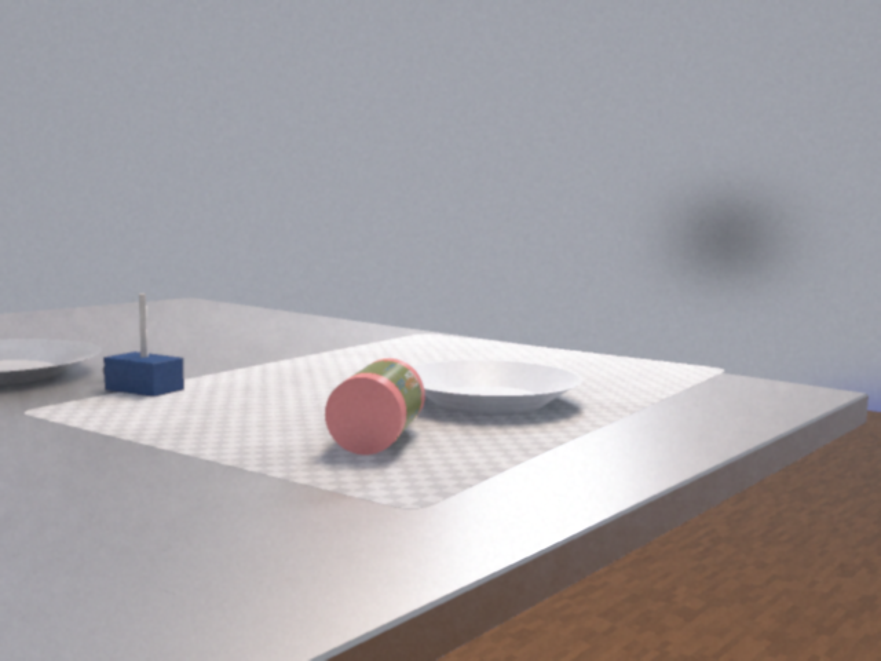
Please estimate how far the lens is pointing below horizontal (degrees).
8
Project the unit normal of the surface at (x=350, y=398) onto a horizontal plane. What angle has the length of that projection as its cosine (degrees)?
0
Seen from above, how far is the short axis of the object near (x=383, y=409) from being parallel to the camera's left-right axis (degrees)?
11
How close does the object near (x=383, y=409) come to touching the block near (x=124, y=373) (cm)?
20.6
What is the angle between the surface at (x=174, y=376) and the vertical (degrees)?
0
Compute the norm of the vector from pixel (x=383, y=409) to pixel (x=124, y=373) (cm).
31.0
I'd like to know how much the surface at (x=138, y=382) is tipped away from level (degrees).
90
